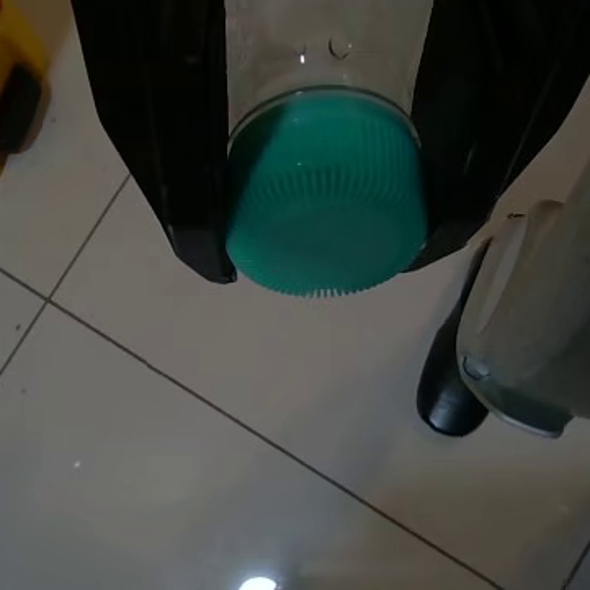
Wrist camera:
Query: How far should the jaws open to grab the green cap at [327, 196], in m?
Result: 0.025 m
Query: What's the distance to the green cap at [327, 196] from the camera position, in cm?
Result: 7.9 cm
